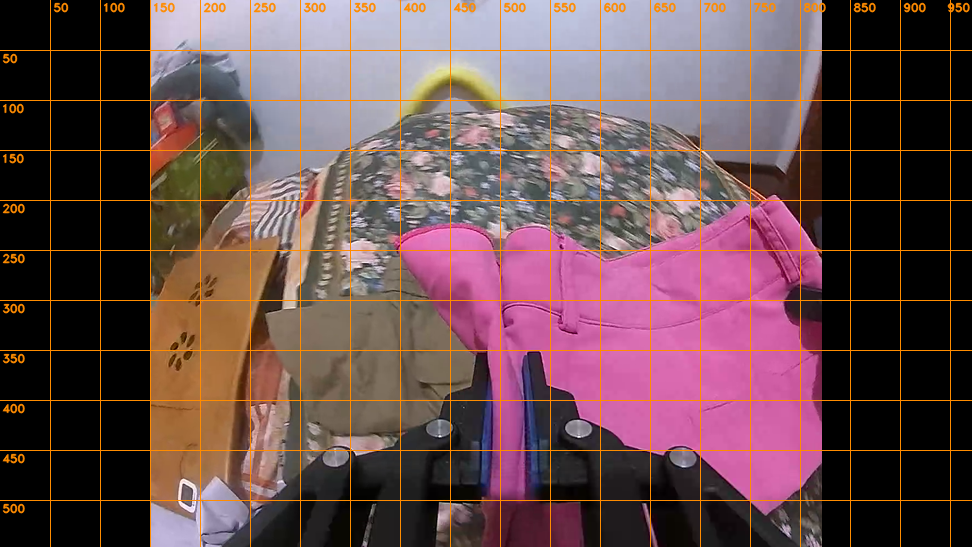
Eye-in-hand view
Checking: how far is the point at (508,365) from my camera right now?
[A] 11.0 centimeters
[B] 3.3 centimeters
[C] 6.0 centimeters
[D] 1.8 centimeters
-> A
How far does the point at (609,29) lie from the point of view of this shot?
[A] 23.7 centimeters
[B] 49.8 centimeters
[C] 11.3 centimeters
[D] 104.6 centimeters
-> D
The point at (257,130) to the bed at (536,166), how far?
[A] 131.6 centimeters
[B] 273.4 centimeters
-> A
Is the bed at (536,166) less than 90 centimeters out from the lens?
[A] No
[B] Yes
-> B
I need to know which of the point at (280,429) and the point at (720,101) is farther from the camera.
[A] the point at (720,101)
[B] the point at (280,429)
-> A
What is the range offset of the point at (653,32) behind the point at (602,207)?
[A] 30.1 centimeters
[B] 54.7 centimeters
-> B
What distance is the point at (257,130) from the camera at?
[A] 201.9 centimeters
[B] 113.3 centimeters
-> B
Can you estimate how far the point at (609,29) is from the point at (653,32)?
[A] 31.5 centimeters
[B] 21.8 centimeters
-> B
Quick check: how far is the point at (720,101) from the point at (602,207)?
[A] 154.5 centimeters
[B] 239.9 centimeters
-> A
